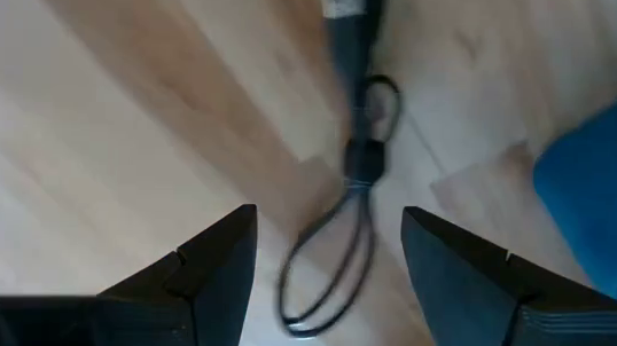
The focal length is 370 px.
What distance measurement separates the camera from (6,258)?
0.673ft

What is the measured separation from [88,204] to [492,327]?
0.187m

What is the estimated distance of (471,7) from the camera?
0.139 metres

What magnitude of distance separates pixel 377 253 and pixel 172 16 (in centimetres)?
14.9

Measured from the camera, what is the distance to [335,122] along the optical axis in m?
0.163

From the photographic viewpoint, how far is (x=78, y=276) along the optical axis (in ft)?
0.691

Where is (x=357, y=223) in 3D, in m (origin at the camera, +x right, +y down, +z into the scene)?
(0.025, 0.026, 0.189)

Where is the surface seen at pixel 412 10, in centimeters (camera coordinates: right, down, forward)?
(3.9, -6.2, 14.0)

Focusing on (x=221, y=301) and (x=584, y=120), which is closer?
(x=221, y=301)

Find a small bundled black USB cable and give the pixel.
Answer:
(350, 173)

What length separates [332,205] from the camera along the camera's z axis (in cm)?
18.4

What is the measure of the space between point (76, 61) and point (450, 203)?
180mm

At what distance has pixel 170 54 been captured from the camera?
149mm

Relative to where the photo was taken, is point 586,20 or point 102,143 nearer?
point 586,20

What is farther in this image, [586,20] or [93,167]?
[93,167]

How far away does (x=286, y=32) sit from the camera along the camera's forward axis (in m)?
0.144

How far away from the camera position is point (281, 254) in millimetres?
200

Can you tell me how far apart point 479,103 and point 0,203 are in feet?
0.781
